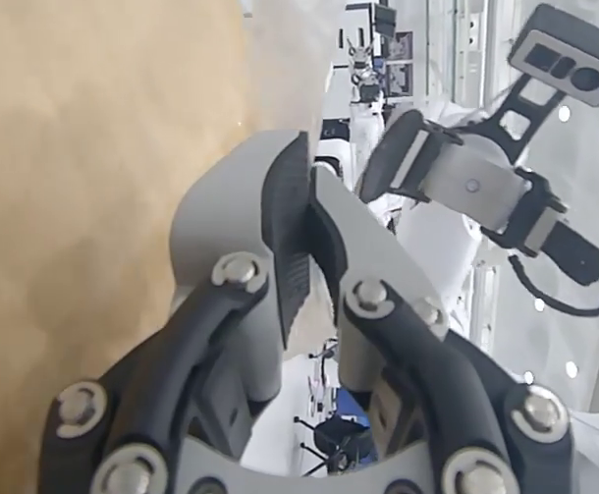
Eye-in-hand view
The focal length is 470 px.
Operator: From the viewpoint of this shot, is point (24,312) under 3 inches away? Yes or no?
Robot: no
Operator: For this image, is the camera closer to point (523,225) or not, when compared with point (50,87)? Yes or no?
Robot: no
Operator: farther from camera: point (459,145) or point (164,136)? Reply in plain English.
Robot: Point (459,145) is further away.
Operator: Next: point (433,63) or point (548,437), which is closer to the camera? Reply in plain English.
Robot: The nearer one is point (548,437).
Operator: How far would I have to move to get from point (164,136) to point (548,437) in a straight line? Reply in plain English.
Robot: Roughly 5.4 inches in a straight line.
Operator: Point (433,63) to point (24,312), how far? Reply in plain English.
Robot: It comes to 273.9 inches.
